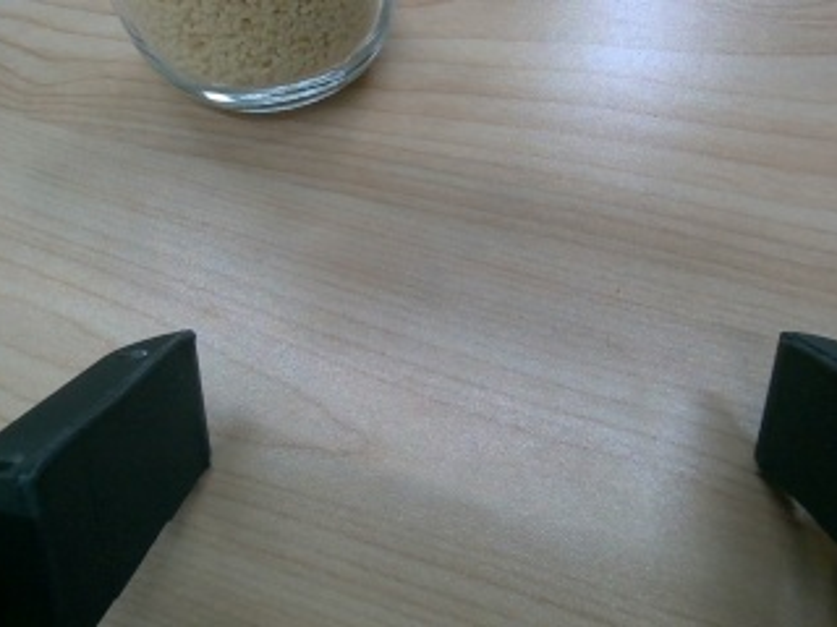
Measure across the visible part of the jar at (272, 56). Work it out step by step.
Actual span: about 4.7 cm
Endpoints: (145, 56), (375, 56)
Span in the image = 375 - 145 = 230 px
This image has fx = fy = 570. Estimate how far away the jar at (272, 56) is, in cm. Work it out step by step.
Depth = focal length * actual span / span in the image = 570 * 4.7 / 230 = 11.6 cm
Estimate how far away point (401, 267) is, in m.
0.113
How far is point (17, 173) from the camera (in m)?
0.124
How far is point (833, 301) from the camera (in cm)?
10.9
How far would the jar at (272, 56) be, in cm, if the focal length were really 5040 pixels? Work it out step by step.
Depth = focal length * actual span / span in the image = 5040 * 4.7 / 230 = 103.0 cm
